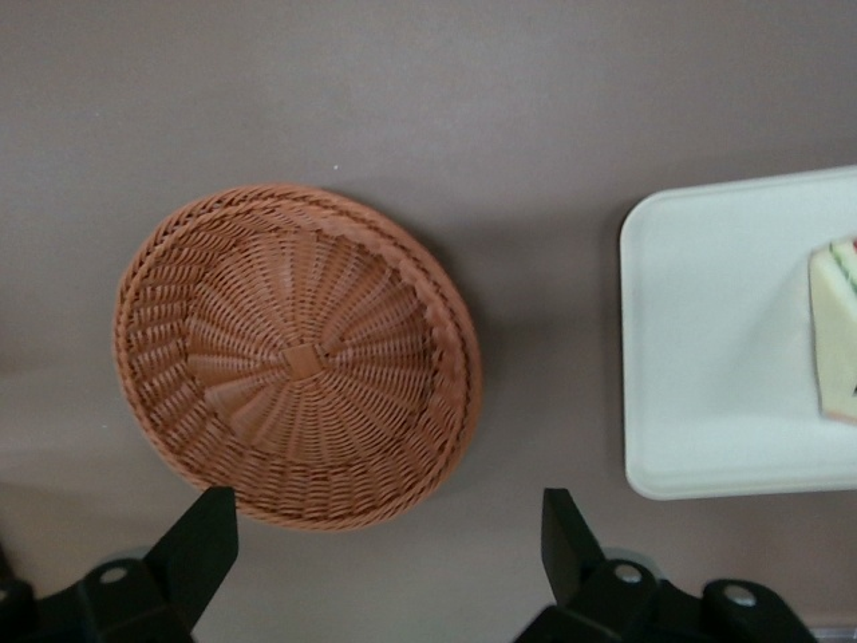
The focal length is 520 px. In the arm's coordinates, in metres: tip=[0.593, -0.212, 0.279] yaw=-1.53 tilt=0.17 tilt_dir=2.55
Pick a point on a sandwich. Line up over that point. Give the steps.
Sandwich: at (833, 328)
Spot straight below the gripper: (443, 311)
Offset right in the picture ~ 0.302 m
Offset up in the picture ~ -0.025 m
Picture right, in the arm's axes = (cos(yaw), sin(yaw)) = (cos(-1.53), sin(-1.53)) = (0.041, -0.999)
Picture up, in the arm's axes = (-sin(yaw), cos(yaw)) = (0.999, 0.041)
Move = offset right * picture right + offset up * picture up = 0.302 * (0.041, -0.999) + (-0.025) * (0.999, 0.041) = (-0.013, -0.303) m
Goal = tip + move = (0.593, -0.212) + (-0.013, -0.303) = (0.580, -0.515) m
Distance to move = sqrt((-0.013)**2 + (-0.303)**2) = 0.303 m
Already lined up (within 0.02 m)? 0.303 >= 0.02, so no
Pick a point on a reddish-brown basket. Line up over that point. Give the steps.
Reddish-brown basket: at (297, 354)
Spot straight below the gripper: (443, 311)
Offset right in the picture ~ -0.128 m
Offset up in the picture ~ -0.052 m
Picture right, in the arm's axes = (cos(yaw), sin(yaw)) = (cos(-1.53), sin(-1.53)) = (0.041, -0.999)
Picture up, in the arm's axes = (-sin(yaw), cos(yaw)) = (0.999, 0.041)
Move = offset right * picture right + offset up * picture up = -0.128 * (0.041, -0.999) + (-0.052) * (0.999, 0.041) = (-0.057, 0.126) m
Goal = tip + move = (0.593, -0.212) + (-0.057, 0.126) = (0.536, -0.086) m
Distance to move = sqrt((-0.057)**2 + 0.126**2) = 0.138 m
Already lined up (within 0.02 m)? 0.138 >= 0.02, so no
